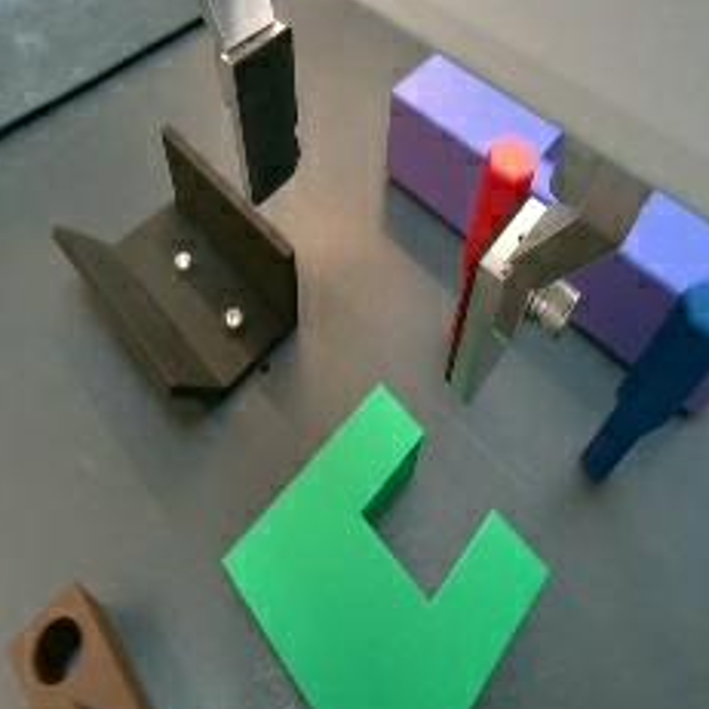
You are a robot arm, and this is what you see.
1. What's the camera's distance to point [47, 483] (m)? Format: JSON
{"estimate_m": 0.242}
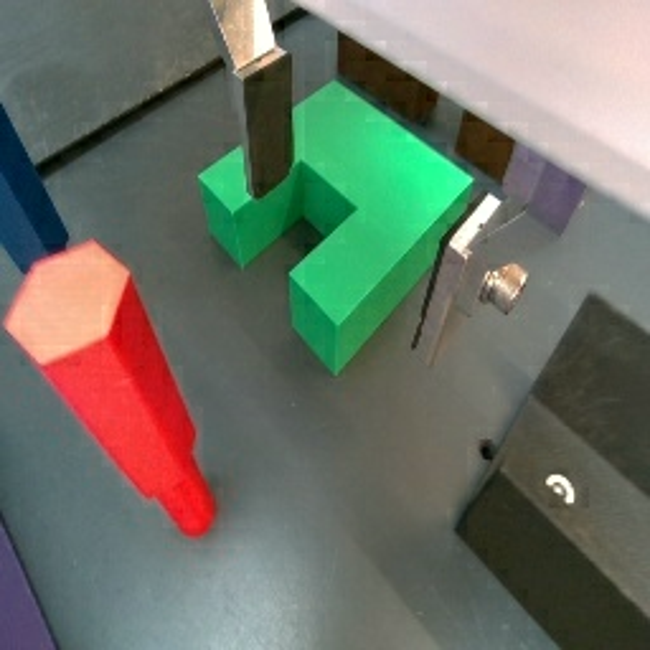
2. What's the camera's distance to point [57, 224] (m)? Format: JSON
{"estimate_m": 0.153}
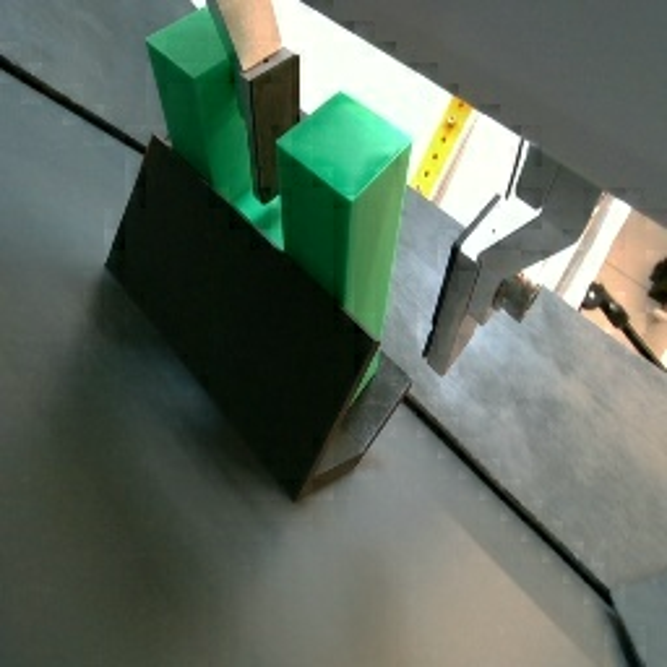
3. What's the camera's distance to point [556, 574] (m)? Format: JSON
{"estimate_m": 0.263}
